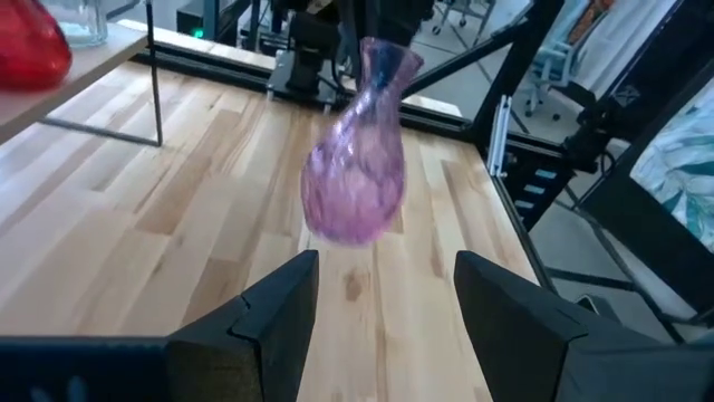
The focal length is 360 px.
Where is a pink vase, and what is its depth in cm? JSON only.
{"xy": [353, 171], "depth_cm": 19.6}
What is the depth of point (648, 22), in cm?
330.9
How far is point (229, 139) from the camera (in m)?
0.54
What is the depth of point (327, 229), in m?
0.20
